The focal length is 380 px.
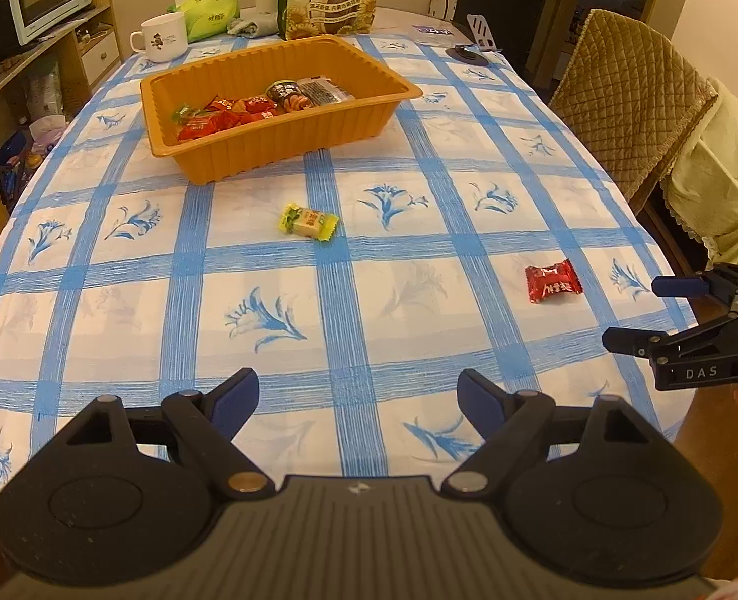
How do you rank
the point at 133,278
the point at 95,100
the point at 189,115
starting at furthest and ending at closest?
the point at 95,100 > the point at 189,115 > the point at 133,278

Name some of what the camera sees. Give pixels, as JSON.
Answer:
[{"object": "wooden shelf", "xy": [75, 24]}]

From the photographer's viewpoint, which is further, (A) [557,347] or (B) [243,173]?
(B) [243,173]

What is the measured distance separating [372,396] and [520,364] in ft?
0.375

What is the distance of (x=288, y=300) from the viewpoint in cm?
27.2

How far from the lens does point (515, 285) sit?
0.303 m

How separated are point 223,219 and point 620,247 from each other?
415mm

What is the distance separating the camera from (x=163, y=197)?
1.039 feet

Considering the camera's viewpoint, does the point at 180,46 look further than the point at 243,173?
Yes

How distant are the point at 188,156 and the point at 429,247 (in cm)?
22.5

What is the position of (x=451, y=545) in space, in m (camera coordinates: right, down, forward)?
(0.012, 0.037, 0.047)

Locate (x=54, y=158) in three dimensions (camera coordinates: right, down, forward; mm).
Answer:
(-422, -184, 344)

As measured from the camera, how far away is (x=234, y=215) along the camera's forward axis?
311 mm

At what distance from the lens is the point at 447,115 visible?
1.472 feet

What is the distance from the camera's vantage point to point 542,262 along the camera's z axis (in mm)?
322

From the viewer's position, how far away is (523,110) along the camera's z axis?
0.499 m

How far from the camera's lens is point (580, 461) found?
0.201 ft

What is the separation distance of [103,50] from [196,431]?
1520mm
